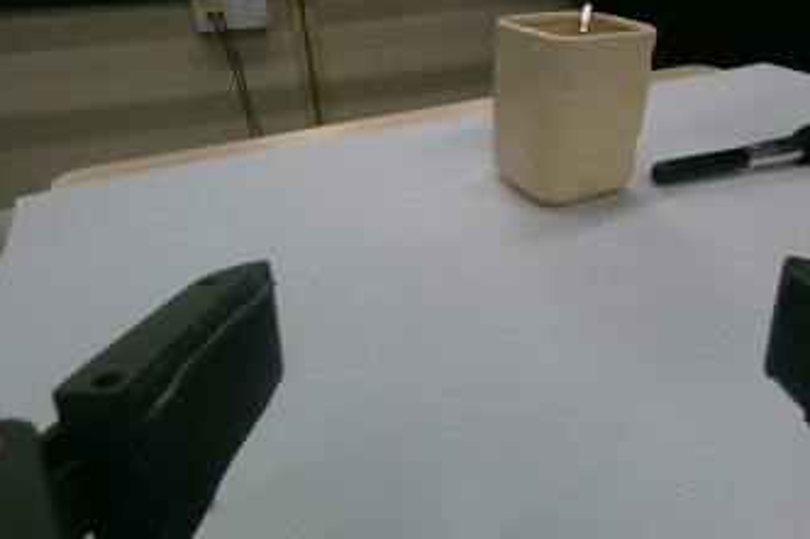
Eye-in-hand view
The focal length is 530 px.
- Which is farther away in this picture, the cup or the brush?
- the brush
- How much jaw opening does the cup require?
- 97 millimetres
